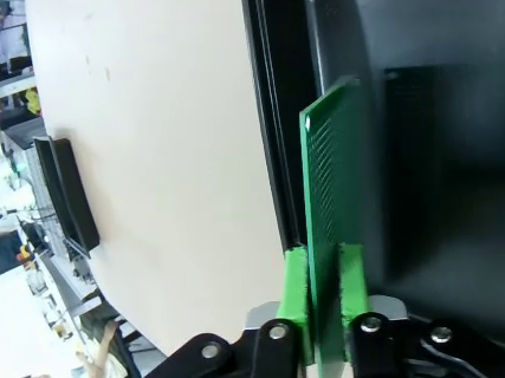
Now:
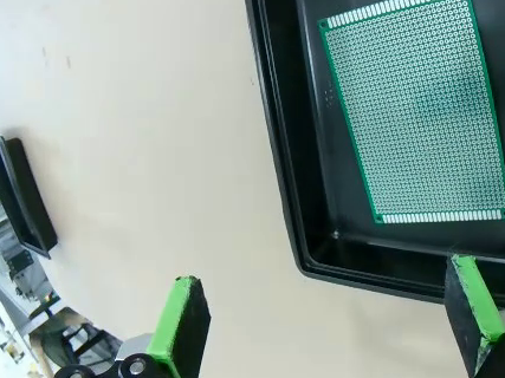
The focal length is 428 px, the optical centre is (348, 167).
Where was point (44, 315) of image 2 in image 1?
[97, 300]
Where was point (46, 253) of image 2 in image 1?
[87, 253]
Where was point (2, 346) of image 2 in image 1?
[51, 325]
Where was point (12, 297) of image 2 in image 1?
[68, 278]
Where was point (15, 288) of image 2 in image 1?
[73, 270]
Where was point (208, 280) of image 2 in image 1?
[229, 309]
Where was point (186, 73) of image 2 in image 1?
[208, 102]
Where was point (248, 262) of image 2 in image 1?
[266, 301]
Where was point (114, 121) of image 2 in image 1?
[146, 139]
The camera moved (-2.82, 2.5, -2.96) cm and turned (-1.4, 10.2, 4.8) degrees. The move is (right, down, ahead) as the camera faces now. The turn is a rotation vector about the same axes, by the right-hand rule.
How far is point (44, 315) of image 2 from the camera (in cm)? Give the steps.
Match in image 1: (97, 300)
Lens distortion: too large to triangulate
Depth: about 178.0 cm
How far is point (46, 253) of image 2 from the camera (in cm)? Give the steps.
Match in image 1: (87, 253)
Lens distortion: too large to triangulate
Depth: about 49.5 cm
